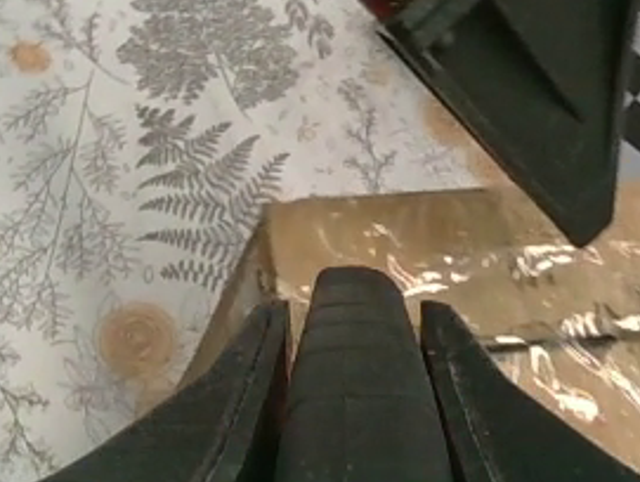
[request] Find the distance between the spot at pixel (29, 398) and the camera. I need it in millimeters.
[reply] 445 mm
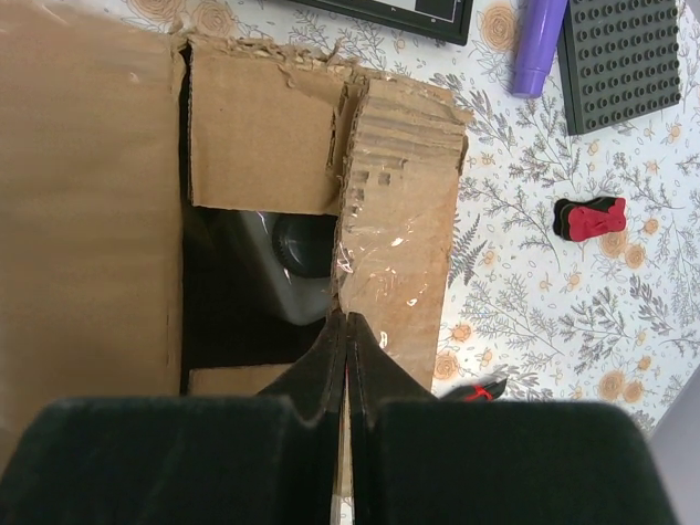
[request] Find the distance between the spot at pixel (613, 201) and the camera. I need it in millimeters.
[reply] 446 mm
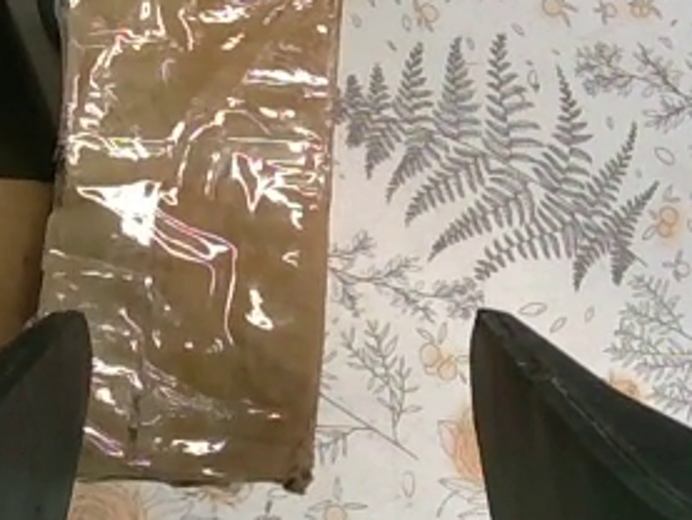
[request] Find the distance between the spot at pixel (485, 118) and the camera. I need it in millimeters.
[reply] 423 mm
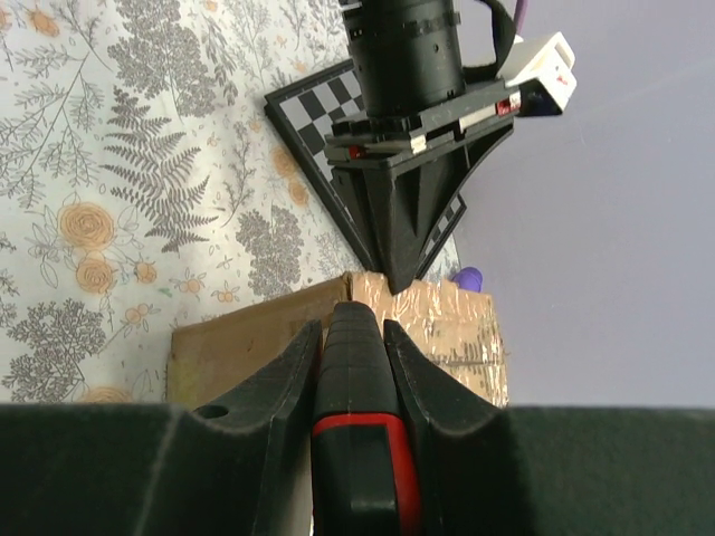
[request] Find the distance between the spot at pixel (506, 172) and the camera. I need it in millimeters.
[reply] 756 mm
